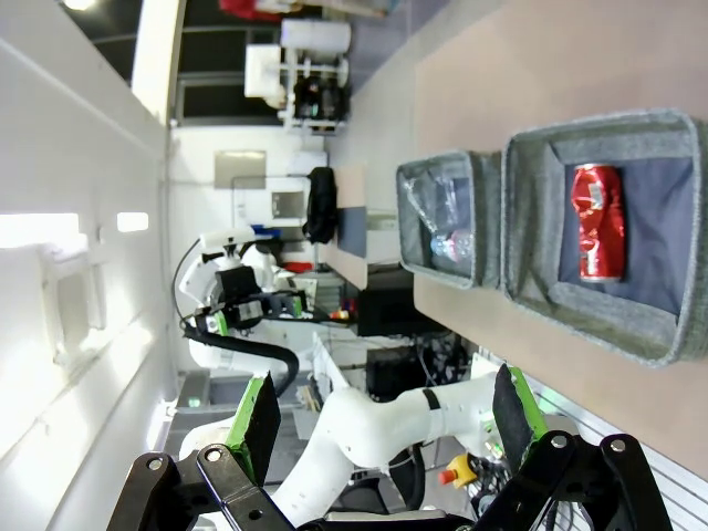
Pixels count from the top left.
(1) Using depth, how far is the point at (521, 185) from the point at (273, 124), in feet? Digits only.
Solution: 17.9
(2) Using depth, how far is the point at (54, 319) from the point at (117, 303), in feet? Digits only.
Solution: 3.9
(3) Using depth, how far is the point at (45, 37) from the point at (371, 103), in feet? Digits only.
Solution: 9.6
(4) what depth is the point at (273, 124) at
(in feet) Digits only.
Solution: 17.7
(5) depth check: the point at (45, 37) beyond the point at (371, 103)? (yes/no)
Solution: no
